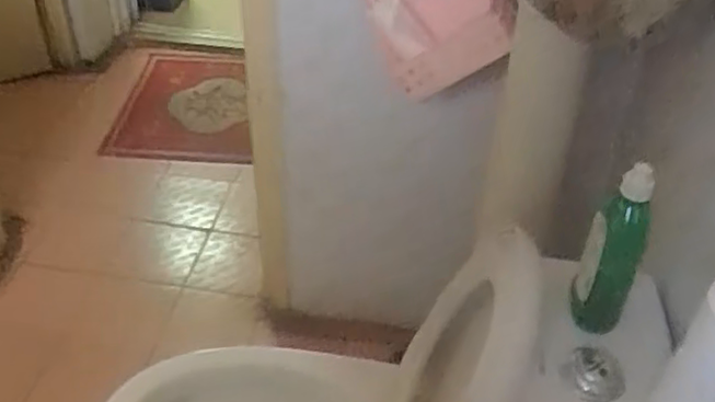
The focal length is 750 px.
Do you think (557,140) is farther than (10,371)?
No

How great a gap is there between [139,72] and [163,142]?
0.228 metres

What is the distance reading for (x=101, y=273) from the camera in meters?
1.719

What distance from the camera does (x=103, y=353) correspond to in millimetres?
1679

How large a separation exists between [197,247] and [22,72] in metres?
0.910

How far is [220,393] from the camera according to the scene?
3.669ft

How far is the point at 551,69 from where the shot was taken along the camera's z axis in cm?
103.3

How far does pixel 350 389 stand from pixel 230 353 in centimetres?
18.8

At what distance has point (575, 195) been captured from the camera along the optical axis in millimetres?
1189

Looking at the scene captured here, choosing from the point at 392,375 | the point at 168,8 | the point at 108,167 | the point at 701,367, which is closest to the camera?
the point at 701,367

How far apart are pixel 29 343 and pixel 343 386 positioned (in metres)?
0.934

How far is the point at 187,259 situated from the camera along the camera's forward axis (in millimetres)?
1676

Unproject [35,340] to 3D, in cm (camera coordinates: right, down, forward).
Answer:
(-72.9, 31.5, 169.0)

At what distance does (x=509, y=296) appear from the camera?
0.726 metres

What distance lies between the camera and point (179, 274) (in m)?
1.682

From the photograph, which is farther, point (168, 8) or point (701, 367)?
point (168, 8)

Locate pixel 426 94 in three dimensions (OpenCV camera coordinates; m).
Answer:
(0.102, -0.157, 1.098)

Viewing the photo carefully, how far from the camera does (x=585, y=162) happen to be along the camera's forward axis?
1.139 metres

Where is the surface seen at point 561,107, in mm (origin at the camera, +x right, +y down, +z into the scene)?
(296, -135, 1083)

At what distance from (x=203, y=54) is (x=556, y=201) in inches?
48.97

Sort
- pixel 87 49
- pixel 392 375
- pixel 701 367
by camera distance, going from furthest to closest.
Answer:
pixel 87 49
pixel 392 375
pixel 701 367

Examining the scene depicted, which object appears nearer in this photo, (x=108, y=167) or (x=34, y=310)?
(x=34, y=310)

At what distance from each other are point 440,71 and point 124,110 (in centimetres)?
124.8
